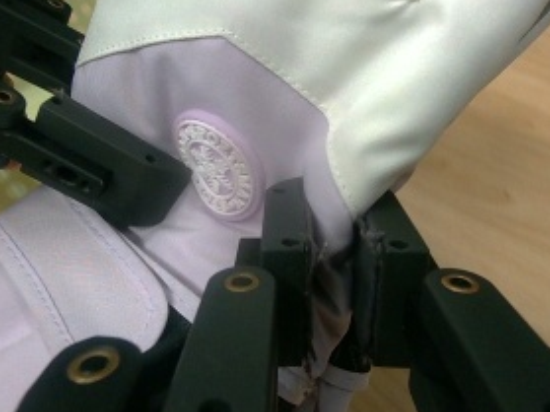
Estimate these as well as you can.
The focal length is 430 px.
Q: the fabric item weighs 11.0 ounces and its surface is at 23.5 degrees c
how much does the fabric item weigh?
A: 11.0 ounces
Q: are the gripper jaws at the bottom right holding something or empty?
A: holding some fabric
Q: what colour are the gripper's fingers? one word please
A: black
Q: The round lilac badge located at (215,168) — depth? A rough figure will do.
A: 10 cm
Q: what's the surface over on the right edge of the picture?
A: it's a light brown surface that looks like wood.
